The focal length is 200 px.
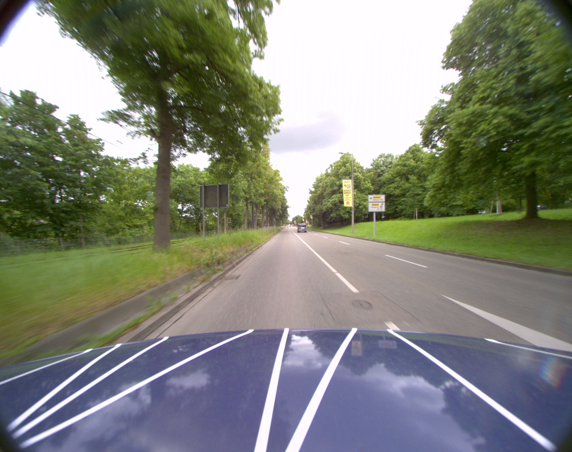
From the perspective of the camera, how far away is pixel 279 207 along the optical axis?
136 ft

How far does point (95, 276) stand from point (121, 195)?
3039 centimetres

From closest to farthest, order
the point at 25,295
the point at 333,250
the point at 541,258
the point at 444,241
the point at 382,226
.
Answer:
1. the point at 25,295
2. the point at 541,258
3. the point at 333,250
4. the point at 444,241
5. the point at 382,226

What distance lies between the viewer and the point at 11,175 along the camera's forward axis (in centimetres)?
1423

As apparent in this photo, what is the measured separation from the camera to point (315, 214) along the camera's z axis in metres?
64.0

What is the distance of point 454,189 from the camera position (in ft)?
51.9

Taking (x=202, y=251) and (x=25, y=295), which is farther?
(x=202, y=251)

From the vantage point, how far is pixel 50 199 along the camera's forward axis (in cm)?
1566

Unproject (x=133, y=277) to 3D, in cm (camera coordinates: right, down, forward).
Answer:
(-320, 103, 419)

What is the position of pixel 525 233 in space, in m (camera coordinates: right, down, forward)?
(12.69, 0.27, 10.70)

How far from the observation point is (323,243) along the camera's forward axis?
15806 mm

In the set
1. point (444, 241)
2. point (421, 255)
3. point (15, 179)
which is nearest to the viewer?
point (421, 255)

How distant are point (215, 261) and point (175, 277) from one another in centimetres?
178

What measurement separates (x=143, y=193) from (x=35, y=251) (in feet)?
55.9

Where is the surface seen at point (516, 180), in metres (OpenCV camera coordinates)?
(12.63, -2.63, 11.05)

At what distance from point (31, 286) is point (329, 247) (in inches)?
469

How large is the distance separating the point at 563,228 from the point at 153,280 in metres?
17.2

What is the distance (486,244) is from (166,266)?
563 inches

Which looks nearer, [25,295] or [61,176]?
[25,295]

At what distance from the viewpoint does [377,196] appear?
21.5 m

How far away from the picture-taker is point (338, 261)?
8374 millimetres

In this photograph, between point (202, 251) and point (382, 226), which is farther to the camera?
point (382, 226)

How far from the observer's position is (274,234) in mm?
31660
